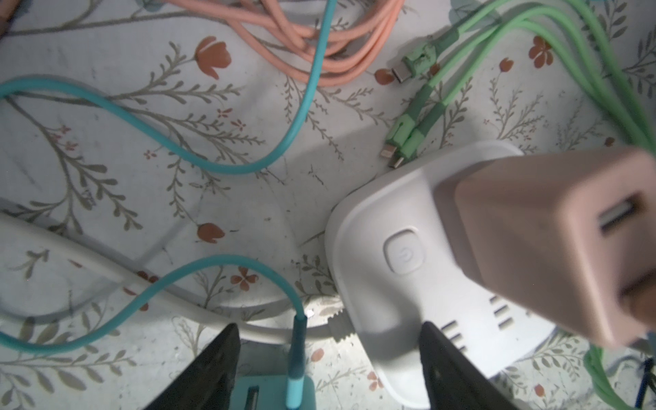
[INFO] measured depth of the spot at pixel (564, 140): 13.5 centimeters
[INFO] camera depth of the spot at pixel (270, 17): 9.3 centimeters
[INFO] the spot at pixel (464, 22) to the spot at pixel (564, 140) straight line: 8.8 centimeters
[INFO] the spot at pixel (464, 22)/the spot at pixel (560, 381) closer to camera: the spot at pixel (464, 22)
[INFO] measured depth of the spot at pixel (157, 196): 10.5 centimeters
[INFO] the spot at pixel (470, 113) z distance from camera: 12.4 centimeters
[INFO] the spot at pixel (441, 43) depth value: 11.3 centimeters
